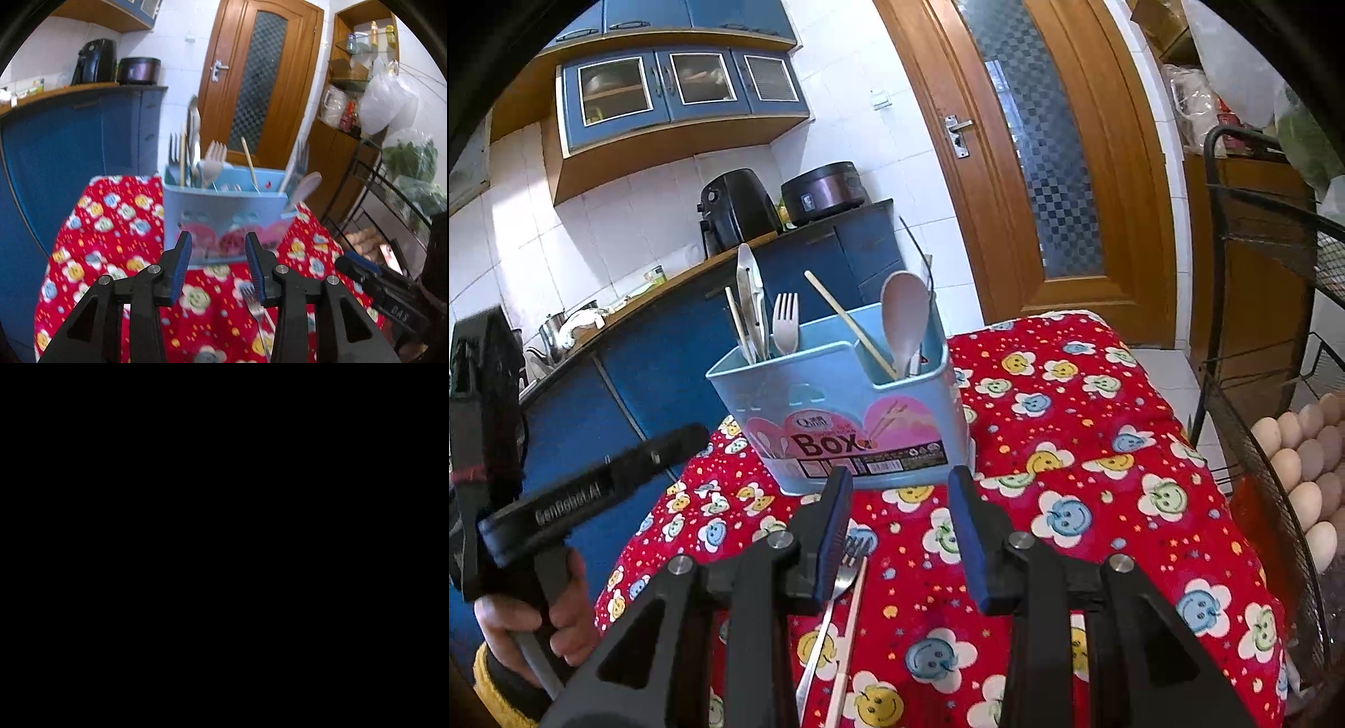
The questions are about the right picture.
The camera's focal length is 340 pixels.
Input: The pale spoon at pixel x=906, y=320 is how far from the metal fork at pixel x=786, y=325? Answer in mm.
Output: A straight line from the metal fork at pixel x=786, y=325 to the pale spoon at pixel x=906, y=320 would be 128 millimeters long.
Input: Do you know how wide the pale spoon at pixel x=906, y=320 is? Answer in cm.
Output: The estimated width of the pale spoon at pixel x=906, y=320 is 2.7 centimeters.
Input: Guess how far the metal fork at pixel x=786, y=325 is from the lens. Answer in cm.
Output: From the viewpoint of this photo, the metal fork at pixel x=786, y=325 is 27.8 centimeters away.
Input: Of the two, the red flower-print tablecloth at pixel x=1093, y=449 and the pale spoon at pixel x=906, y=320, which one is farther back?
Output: Ranking the red flower-print tablecloth at pixel x=1093, y=449 and the pale spoon at pixel x=906, y=320 by depth, the farther comes out as the red flower-print tablecloth.
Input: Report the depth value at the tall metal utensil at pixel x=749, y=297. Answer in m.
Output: The distance from the camera to the tall metal utensil at pixel x=749, y=297 is 0.282 meters.
